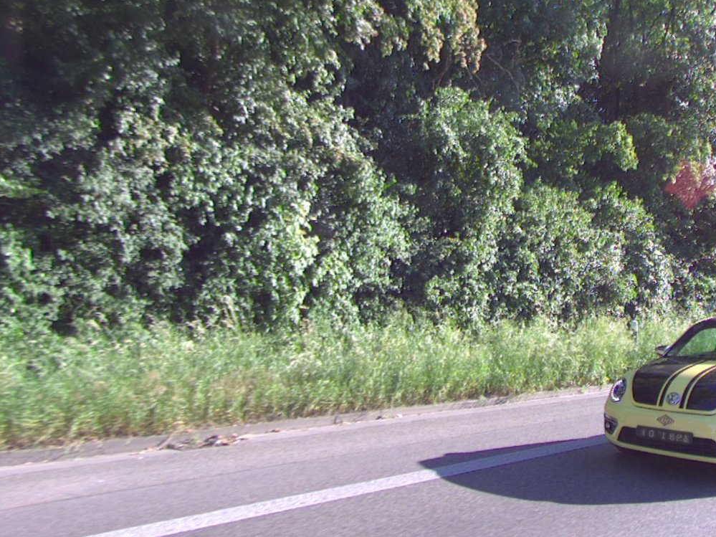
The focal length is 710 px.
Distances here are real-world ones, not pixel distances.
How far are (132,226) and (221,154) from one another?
1.93 metres

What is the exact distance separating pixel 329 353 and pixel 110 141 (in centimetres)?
476

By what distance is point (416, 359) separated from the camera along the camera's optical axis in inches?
411

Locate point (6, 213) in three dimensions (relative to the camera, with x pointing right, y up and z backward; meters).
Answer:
(-5.90, 0.88, -12.21)

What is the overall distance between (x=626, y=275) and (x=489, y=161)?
217 inches

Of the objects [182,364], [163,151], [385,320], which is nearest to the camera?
[182,364]

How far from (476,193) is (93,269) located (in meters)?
8.58

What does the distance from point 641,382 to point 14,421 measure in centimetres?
630

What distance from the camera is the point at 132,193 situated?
1168 centimetres

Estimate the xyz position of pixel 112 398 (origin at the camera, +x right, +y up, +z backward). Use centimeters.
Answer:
(-268, -139, -786)

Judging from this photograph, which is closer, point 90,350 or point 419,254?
point 90,350

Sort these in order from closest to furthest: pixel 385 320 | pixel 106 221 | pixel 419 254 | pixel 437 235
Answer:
1. pixel 106 221
2. pixel 385 320
3. pixel 419 254
4. pixel 437 235

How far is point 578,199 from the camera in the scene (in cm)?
2164

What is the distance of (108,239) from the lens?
1136cm

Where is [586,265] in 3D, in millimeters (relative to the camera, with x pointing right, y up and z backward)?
(5967, 60, -18368)

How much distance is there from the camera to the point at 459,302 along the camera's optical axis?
15776 millimetres

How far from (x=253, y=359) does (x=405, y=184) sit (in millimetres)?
6241

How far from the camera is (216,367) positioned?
888 centimetres

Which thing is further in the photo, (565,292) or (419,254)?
(565,292)

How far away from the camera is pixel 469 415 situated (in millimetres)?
9697

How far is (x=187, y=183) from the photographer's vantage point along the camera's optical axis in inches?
464

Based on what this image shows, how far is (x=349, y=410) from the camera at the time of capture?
31.8 feet

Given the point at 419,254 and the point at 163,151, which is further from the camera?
the point at 419,254
